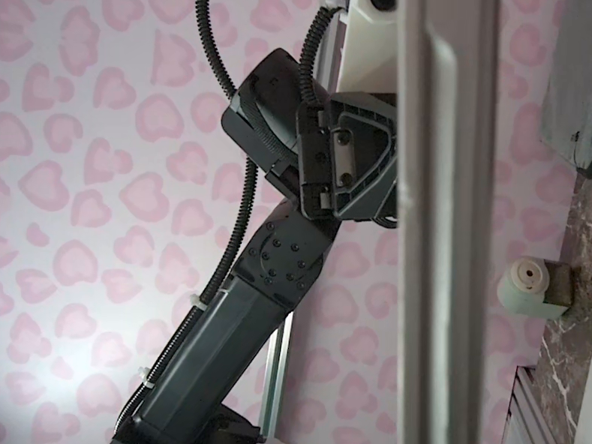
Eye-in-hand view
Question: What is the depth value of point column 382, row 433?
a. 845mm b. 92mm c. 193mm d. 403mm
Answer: a. 845mm

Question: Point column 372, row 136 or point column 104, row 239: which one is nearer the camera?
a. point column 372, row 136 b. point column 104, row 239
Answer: a. point column 372, row 136

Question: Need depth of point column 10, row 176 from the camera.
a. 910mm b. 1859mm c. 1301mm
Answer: a. 910mm

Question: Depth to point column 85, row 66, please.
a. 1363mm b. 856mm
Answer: b. 856mm

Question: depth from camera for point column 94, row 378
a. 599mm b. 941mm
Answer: b. 941mm

